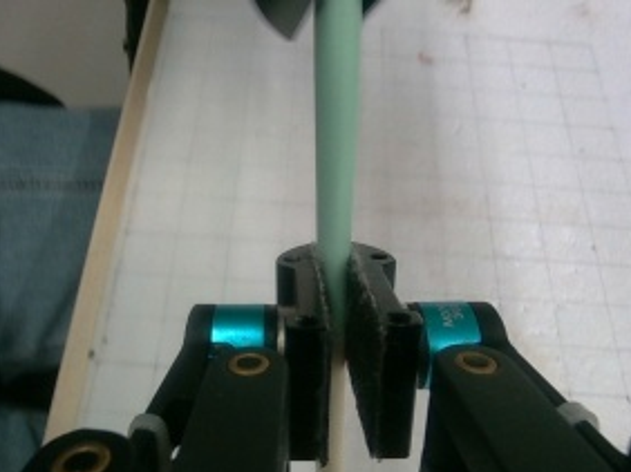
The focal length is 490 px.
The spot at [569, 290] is 0 cm above the table.
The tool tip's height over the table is 9 cm.
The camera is 20 cm above the table.
